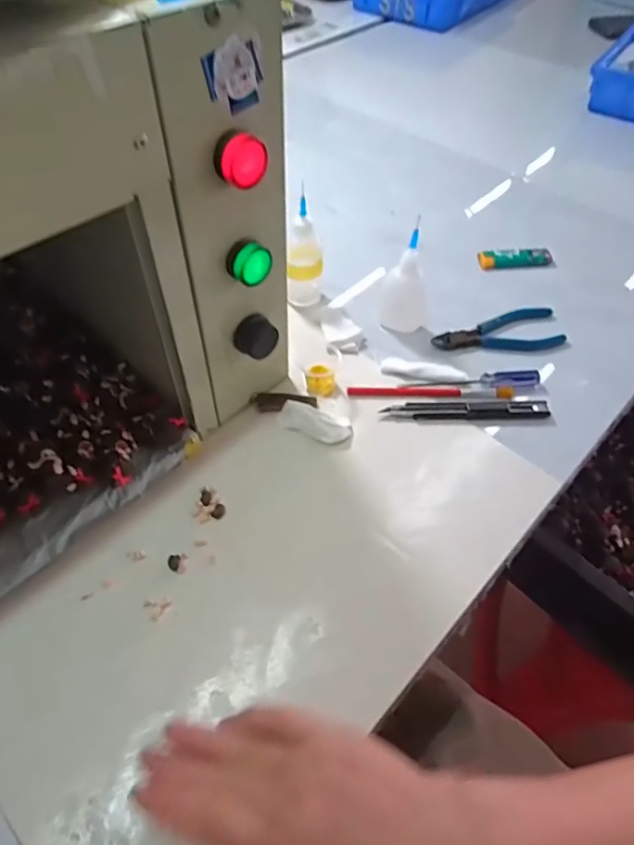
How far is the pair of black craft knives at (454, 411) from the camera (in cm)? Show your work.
Edges: (379, 413), (549, 408)
Physical size parallel to the image plane ≈ 14.6 cm
Size in pixels = √((549 − 379)² + (413 − 408)²) = 170 px
Focal length ≈ 530 px
Distance from the camera = focal length × physical size / size in pixels = 530 × 14.6 / 170 = 45.5 cm
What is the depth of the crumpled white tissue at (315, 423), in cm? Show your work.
Edges: (280, 412), (351, 436)
Physical size parallel to the image plane ≈ 6.2 cm
Size in pixels = √((351 − 280)² + (436 − 412)²) = 75 px
Distance from the camera = focal length × physical size / size in pixels = 530 × 6.2 / 75 = 43.8 cm
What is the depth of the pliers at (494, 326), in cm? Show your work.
Edges: (431, 343), (565, 335)
Physical size parallel to the image plane ≈ 12.9 cm
Size in pixels = √((565 − 431)² + (343 − 335)²) = 134 px
Distance from the camera = focal length × physical size / size in pixels = 530 × 12.9 / 134 = 51.0 cm
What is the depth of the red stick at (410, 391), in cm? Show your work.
Edges: (345, 391), (461, 393)
Physical size parallel to the image plane ≈ 10.1 cm
Size in pixels = √((461 − 345)² + (393 − 391)²) = 116 px
Distance from the camera = focal length × physical size / size in pixels = 530 × 10.1 / 116 = 46.1 cm
